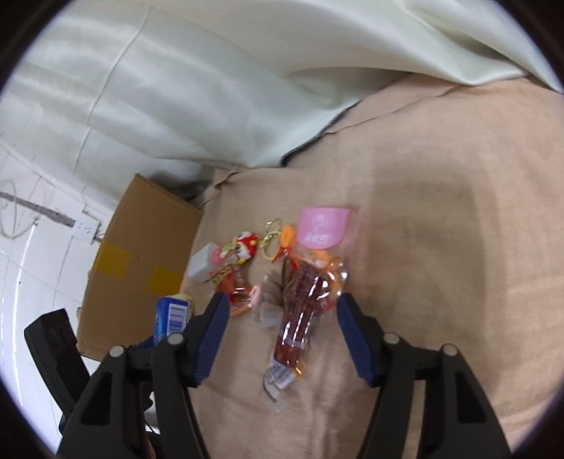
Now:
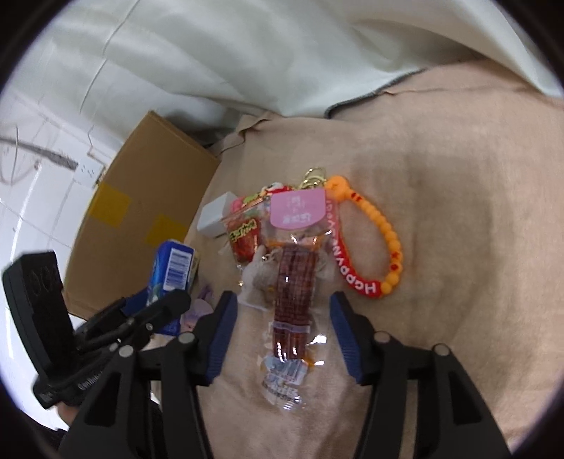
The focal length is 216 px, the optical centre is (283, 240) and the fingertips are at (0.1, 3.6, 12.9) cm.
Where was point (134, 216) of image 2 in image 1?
[134, 269]
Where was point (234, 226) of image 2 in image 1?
[215, 274]
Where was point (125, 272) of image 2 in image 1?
[131, 320]
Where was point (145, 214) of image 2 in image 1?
[143, 267]
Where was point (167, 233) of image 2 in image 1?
[165, 283]
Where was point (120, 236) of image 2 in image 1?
[123, 288]
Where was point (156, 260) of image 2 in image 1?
[158, 312]
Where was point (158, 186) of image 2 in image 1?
[152, 242]
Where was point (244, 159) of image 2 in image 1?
[221, 211]
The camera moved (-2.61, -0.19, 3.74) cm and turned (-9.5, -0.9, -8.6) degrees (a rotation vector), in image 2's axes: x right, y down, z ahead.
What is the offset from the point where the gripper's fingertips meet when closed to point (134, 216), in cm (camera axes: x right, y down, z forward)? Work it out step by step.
In image 1: (134, 269)
Lens distortion: too large to triangulate
Depth ≈ 25.6 cm
Right of the camera ≈ -21.5 cm
Down from the camera ≈ -3.4 cm
Offset = (right, down, depth) − fingertips = (-21.5, -3.4, 25.6) − (0.1, 3.6, 12.9) = (-21.6, -7.0, 12.7) cm
Between the fingers? no
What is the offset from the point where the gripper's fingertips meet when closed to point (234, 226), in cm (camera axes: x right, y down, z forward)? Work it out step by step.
In image 1: (215, 274)
Lens distortion: too large to triangulate
Depth ≈ 17.2 cm
Right of the camera = (x − centre x) × depth ÷ focal length = (234 − 283) × 17.2 ÷ 216 = -3.9 cm
Down from the camera = (y − centre y) × depth ÷ focal length = (226 − 240) × 17.2 ÷ 216 = -1.1 cm
Offset = (right, down, depth) − fingertips = (-3.9, -1.1, 17.2) − (0.1, 3.6, 12.9) = (-4.0, -4.7, 4.3) cm
Between the fingers? no
